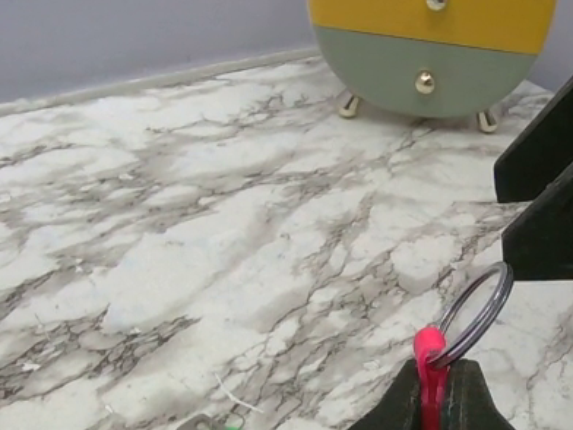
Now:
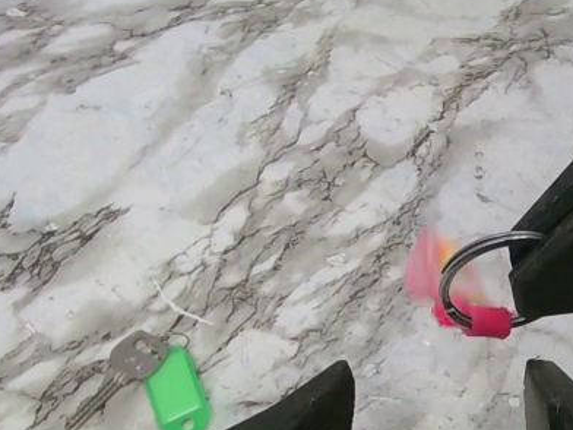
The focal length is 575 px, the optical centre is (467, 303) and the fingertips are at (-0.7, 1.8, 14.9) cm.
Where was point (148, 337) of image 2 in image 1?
[208, 419]
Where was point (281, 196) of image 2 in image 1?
[326, 314]
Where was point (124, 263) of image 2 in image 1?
[192, 361]
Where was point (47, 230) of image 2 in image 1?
[131, 333]
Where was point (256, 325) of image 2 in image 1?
[301, 414]
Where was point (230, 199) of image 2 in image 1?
[284, 315]
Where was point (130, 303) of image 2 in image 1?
[195, 392]
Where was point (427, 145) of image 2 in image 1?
[449, 279]
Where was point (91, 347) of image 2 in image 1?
[158, 426]
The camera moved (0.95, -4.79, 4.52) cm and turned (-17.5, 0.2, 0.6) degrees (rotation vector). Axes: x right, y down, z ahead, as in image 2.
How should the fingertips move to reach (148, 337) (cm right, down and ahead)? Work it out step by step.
Same point in image 1: (208, 419)
Lens distortion: small
Corrected for the turn = (208, 419) rotated by (17.5, -0.2, -0.6) degrees = (210, 244)
Shift in y = 244 - 337 = -93 px
Pixels from centre = 244 - 303 = -59 px
Depth = (focal length * move down - pixels from centre * move ahead) / shift = (575 * (-4.79) - (-59) * 4.52) / (-93) = (-2754.25 - (-266.68)) / (-93) = -2487.57 / (-93) = 26.7 cm
Right of the camera ~ -15.0 cm
Down from the camera ~ 1.6 cm
From the fingertips = (right, down, depth) - fingertips = (-15.0, 1.6, 26.7) - (-0.7, 1.8, 14.9) = (-14.3, -0.2, 11.8) cm
Between the fingers? no
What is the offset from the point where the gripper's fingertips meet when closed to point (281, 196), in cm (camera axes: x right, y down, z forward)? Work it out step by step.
Same point in image 1: (326, 314)
Lens distortion: small
Corrected for the turn = (326, 314) rotated by (17.5, -0.2, -0.6) degrees = (317, 135)
Shift in y = 135 - 196 = -61 px
Pixels from centre = 135 - 303 = -168 px
Depth = (focal length * move down - pixels from centre * move ahead) / shift = (575 * (-4.79) - (-168) * 4.52) / (-61) = (-2754.25 - (-759.36)) / (-61) = -1994.89 / (-61) = 32.7 cm
Right of the camera = (x - centre x) * depth / focal length = (281 - 467) * 32.7 / 575 = -10.6 cm
Down from the camera = (y - centre y) * depth / focal length = (196 - 303) * 32.7 / 575 = -6.1 cm
From the fingertips = (right, down, depth) - fingertips = (-10.6, -6.1, 32.7) - (-0.7, 1.8, 14.9) = (-9.9, -7.9, 17.8) cm
Between the fingers? no
